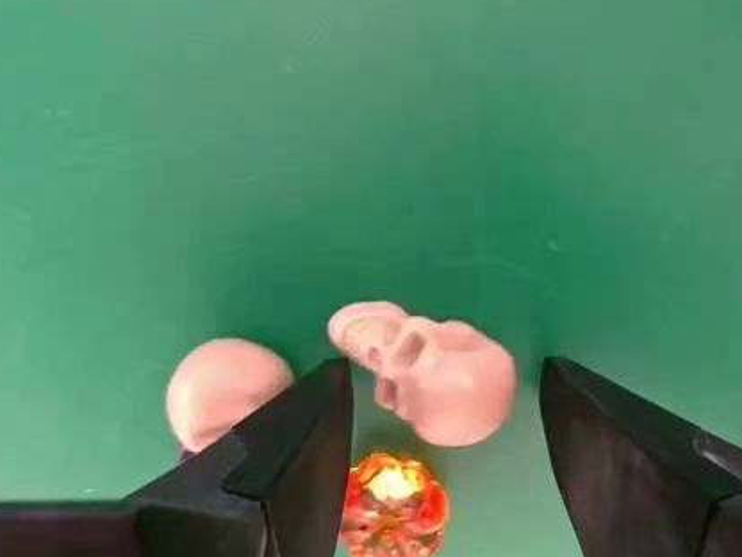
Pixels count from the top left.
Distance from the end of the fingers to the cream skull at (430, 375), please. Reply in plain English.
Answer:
Straight-line range from the fingertips to the cream skull at (430, 375): 1.6 cm.
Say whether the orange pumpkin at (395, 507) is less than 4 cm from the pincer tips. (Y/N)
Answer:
Y
